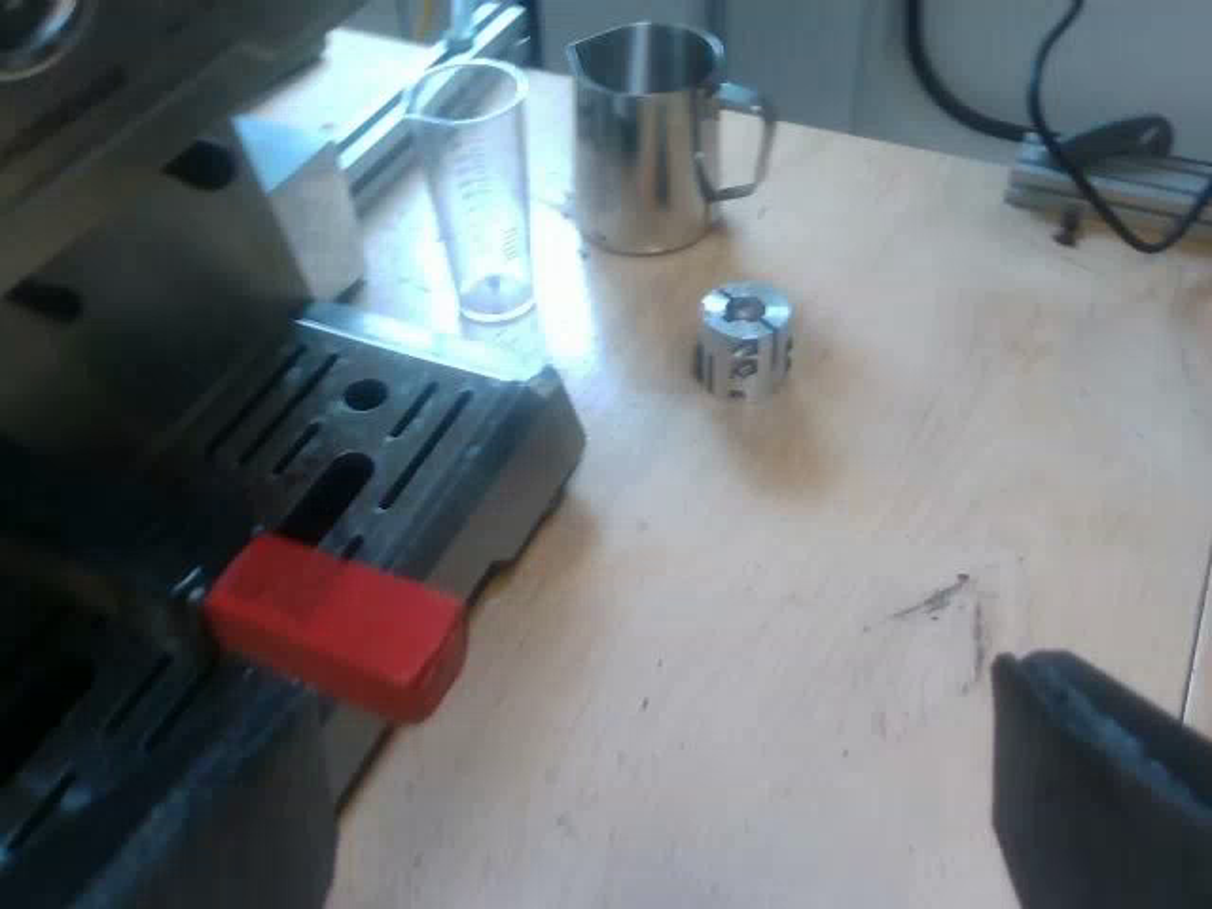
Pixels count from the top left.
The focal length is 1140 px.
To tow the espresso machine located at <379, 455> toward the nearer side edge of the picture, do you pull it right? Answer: no
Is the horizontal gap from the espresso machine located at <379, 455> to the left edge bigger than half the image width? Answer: no
